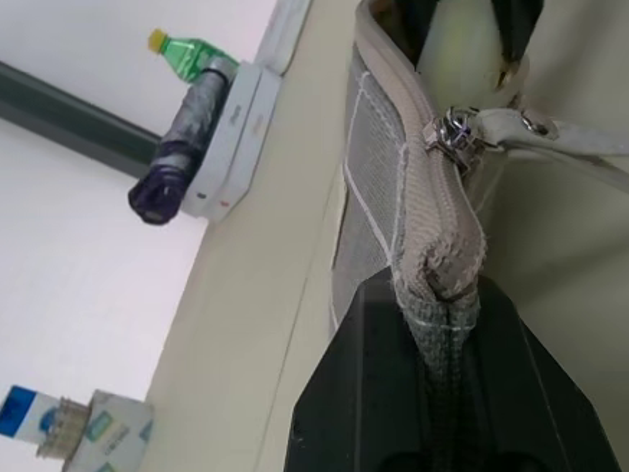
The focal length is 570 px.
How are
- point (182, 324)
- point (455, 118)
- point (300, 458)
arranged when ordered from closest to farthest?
point (300, 458), point (455, 118), point (182, 324)

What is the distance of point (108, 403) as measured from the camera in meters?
0.562

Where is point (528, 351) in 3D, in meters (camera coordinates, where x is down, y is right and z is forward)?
(0.014, 0.025, 0.066)

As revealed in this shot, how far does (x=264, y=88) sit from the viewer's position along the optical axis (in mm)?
648

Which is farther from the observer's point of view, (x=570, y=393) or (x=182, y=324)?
(x=182, y=324)

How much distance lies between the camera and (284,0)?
2.450 ft

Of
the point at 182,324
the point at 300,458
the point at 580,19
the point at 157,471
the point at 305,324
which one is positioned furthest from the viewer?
the point at 182,324

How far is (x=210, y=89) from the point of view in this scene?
0.661 metres

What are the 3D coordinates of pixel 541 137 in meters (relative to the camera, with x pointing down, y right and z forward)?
(-0.015, 0.034, 0.084)

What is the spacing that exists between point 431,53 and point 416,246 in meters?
0.102

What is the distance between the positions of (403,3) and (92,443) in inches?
19.74

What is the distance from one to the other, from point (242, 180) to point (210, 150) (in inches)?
1.73

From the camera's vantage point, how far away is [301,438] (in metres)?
0.063

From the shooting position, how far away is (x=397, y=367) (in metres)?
0.064

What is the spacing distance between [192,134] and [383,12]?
1.544 ft

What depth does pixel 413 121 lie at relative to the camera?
9.2 centimetres

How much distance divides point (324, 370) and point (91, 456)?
21.42 inches

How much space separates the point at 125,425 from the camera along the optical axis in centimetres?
55.3

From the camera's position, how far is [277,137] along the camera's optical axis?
0.575 m

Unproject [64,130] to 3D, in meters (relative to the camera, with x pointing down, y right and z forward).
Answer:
(-0.166, -0.389, 0.928)

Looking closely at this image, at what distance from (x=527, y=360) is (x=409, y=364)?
0.046ft

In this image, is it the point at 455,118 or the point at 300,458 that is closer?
the point at 300,458

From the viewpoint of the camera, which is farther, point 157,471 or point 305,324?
point 157,471
